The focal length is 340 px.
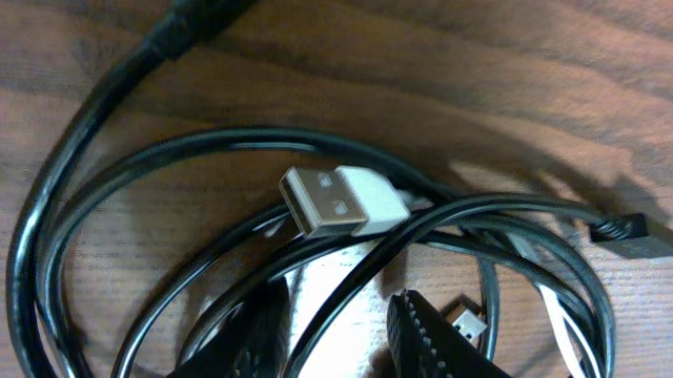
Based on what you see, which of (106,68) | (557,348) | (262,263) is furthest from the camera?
(557,348)

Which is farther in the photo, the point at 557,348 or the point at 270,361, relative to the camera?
the point at 557,348

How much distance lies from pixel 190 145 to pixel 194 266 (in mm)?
31

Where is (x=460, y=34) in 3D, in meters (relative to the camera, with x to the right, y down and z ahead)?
(0.027, -0.034, 0.074)

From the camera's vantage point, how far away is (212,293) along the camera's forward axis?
91 millimetres

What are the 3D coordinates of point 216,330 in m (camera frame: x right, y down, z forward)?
(-0.033, 0.038, 0.090)

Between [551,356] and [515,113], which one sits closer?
[515,113]

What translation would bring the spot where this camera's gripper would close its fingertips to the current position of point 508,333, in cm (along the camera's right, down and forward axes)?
(6.1, 1.7, 2.4)

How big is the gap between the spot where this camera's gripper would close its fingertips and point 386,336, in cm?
2.5

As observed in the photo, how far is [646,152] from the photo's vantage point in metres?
0.10

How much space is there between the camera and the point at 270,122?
75 millimetres

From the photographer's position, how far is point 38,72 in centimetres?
6.4

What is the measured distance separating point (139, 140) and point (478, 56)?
7.7cm

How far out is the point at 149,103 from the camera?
0.228 ft

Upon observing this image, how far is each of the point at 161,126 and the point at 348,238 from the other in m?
0.05

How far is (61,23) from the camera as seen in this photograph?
2.41 inches

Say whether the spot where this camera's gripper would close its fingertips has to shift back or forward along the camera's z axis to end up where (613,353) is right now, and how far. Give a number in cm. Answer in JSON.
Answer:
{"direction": "forward", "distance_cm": 2.1}

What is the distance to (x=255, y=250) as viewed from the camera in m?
0.09

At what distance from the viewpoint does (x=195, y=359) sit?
0.06 metres

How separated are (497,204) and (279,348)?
6.8 centimetres

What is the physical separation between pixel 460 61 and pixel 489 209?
3.8 centimetres

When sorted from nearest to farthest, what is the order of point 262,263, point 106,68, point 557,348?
point 106,68, point 262,263, point 557,348

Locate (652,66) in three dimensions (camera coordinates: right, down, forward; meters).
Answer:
(0.080, -0.031, 0.086)

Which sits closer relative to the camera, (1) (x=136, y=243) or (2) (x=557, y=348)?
(1) (x=136, y=243)

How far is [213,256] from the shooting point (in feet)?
0.28

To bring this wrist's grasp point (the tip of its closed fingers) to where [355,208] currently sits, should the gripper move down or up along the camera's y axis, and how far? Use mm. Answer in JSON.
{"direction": "up", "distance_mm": 30}

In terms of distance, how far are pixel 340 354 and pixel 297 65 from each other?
0.09 metres
